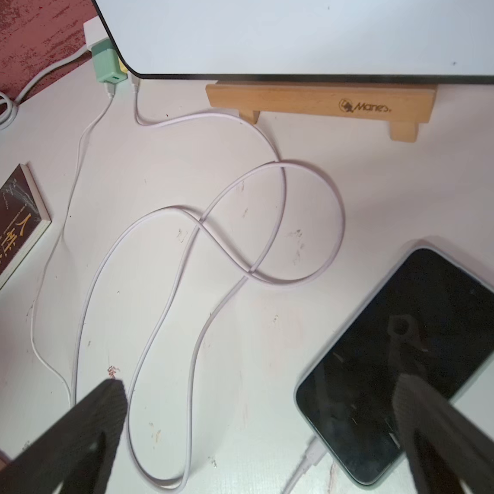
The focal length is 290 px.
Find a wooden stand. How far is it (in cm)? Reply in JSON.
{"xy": [401, 106], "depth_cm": 20.0}
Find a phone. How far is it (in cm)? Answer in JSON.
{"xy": [432, 322], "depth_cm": 19.7}
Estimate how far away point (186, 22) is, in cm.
26.3
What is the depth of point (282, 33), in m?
0.227
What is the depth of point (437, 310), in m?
0.198
